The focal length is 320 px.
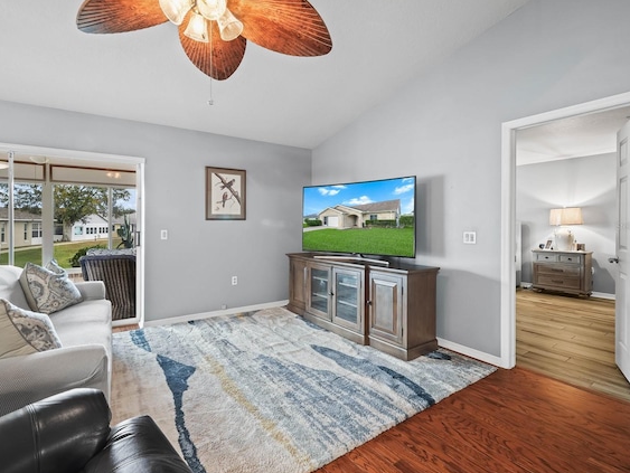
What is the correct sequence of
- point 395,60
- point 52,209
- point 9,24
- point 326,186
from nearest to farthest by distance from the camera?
point 9,24
point 395,60
point 326,186
point 52,209

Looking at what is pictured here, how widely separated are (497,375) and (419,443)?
119 cm

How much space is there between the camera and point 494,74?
109 inches

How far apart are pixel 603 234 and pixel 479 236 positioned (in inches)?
159

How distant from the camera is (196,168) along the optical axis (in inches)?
149

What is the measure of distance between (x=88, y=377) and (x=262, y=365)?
4.74 ft

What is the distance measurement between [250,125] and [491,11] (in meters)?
2.57

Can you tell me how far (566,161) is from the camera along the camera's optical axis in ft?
18.7

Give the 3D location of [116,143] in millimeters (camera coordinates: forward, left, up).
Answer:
(3299, 2101, 986)

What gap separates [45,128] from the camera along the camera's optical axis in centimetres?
294

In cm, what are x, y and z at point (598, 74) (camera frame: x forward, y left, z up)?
(225, -191, 110)

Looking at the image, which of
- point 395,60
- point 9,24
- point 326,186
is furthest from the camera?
point 326,186

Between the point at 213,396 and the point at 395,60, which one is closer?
the point at 213,396

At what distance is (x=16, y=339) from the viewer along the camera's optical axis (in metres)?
1.39

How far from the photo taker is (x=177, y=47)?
8.15 ft

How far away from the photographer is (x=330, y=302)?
138 inches

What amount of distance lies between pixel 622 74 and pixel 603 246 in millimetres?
4326

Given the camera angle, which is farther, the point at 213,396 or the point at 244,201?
the point at 244,201

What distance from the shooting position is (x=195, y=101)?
322 cm

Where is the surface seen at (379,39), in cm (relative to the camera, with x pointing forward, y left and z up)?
(272, -54, 167)

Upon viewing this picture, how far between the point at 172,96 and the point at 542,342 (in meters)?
4.34

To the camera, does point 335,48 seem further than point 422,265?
No

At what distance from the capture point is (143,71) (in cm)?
267
